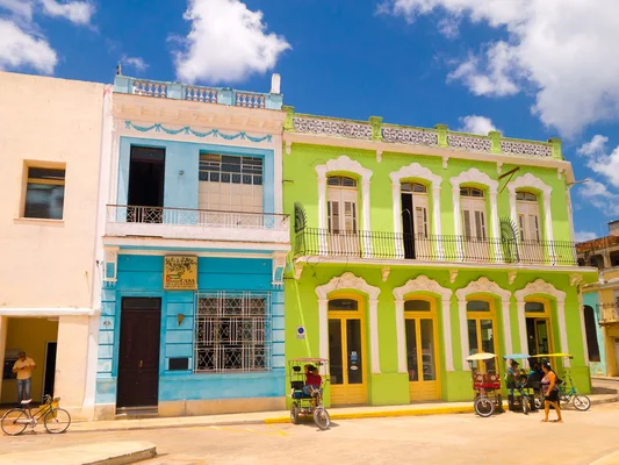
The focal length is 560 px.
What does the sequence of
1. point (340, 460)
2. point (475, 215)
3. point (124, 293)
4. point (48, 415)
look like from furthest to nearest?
point (475, 215)
point (124, 293)
point (48, 415)
point (340, 460)

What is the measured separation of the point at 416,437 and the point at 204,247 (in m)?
7.26

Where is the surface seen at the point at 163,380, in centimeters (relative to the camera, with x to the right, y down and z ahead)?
(-377, 382, 1430)

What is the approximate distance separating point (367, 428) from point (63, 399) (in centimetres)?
748

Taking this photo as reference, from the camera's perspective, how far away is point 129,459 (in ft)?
28.7

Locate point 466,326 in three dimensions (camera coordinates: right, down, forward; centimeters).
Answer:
(493, 294, 1758)

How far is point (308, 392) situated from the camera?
517 inches

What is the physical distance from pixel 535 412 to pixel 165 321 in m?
10.3

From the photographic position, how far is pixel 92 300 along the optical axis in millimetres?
14370

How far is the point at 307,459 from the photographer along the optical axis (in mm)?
8852

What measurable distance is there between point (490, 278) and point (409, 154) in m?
4.83

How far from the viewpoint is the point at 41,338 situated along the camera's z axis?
16.4 metres

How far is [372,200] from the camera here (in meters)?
17.5

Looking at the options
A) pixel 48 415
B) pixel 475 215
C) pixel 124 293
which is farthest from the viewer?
pixel 475 215

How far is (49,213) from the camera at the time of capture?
15.1 meters

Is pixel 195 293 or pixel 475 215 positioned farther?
pixel 475 215

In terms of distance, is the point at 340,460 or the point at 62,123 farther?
the point at 62,123

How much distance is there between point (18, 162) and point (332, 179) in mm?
8922

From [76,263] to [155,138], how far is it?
159 inches

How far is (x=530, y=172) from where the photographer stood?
1953cm

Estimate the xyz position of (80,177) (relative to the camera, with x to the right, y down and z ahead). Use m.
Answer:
(-6.18, -1.49, 14.96)

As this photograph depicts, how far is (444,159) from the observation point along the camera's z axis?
18531 mm

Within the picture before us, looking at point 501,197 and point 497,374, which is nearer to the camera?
point 497,374
